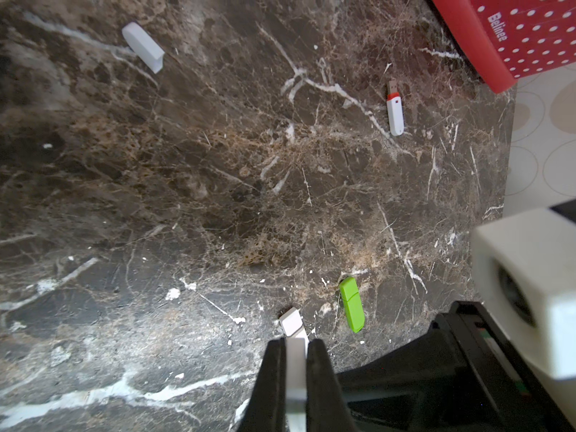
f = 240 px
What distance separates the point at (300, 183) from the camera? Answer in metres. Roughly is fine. Roughly 0.22 m.
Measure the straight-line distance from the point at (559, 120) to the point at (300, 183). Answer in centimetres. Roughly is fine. Approximately 62 cm.
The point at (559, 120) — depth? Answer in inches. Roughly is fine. Estimated at 19 in.
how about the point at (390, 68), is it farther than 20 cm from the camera Yes
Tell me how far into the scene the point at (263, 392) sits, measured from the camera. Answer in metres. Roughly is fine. The depth is 0.07 m.
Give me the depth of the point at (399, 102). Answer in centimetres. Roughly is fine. Estimated at 27 cm.
